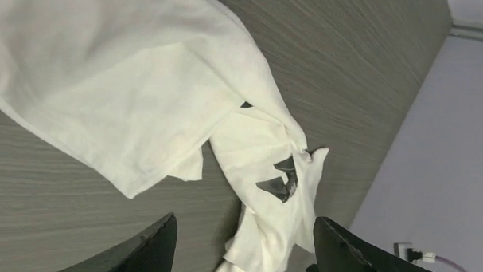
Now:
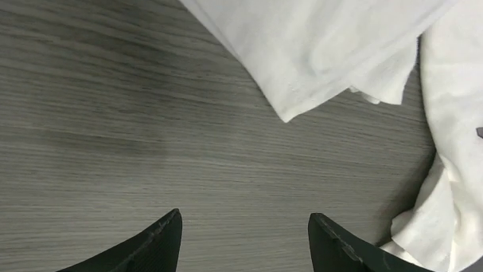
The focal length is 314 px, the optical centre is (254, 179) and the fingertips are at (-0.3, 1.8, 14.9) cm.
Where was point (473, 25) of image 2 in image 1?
[234, 134]
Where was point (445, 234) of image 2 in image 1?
[255, 249]
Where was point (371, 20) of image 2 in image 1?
[170, 144]
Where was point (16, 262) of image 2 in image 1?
out of view
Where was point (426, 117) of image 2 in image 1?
[226, 179]
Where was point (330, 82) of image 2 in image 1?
[154, 175]
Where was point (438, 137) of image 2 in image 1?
[236, 189]
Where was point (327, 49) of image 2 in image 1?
[148, 160]
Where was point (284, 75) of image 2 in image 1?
[125, 175]
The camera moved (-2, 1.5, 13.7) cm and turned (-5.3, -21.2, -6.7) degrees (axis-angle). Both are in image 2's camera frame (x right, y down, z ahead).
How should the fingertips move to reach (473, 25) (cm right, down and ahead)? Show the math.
Match in image 1: (234, 134)
Lens distortion: small
With the camera's turn undone = (234, 134) rotated by (5.3, 21.2, 6.7) degrees = (362, 106)
Parallax in x = 362 - 473 = -111 px
Pixels from centre = 362 - 254 = 108 px
Depth = (focal length * move right - pixels from centre * move ahead) / parallax = (314 * (-2) - 108 * 13.7) / (-111) = (-628 - 1479.6) / (-111) = -2107.6 / (-111) = 19.0 cm
Right of the camera ~ 13.4 cm
Down from the camera ~ -9.4 cm
Offset = (right, down, depth) - fingertips = (13.4, -9.4, 19.0) - (-0.3, 1.8, 14.9) = (13.7, -11.2, 4.1) cm
If I closed now, would that point be between the fingertips? no
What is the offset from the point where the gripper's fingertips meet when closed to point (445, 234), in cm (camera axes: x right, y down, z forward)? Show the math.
Match in image 1: (255, 249)
Lens distortion: small
With the camera's turn undone = (255, 249) rotated by (5.3, 21.2, 6.7) degrees = (368, 229)
Parallax in x = 368 - 445 = -77 px
Pixels from centre = 368 - 254 = 114 px
Depth = (focal length * move right - pixels from centre * move ahead) / parallax = (314 * (-2) - 114 * 13.7) / (-77) = (-628 - 1561.8) / (-77) = -2189.8 / (-77) = 28.4 cm
Right of the camera ~ 17.6 cm
Down from the camera ~ 5.1 cm
Offset = (right, down, depth) - fingertips = (17.6, 5.1, 28.4) - (-0.3, 1.8, 14.9) = (17.9, 3.3, 13.5) cm
If I closed now, would that point be between the fingertips? no
